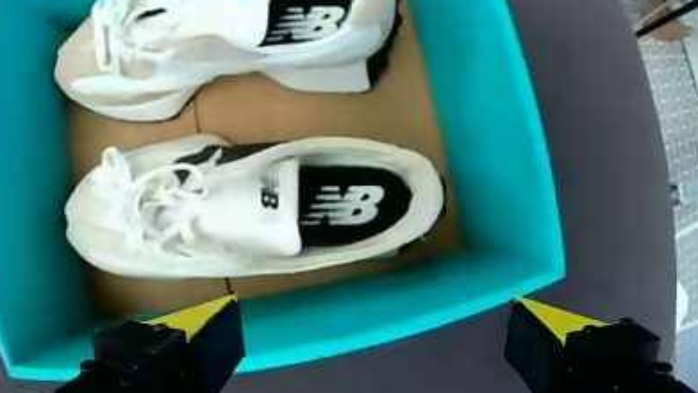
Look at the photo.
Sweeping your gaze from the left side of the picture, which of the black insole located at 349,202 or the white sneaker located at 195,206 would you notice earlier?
the white sneaker

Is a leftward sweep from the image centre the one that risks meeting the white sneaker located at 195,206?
yes

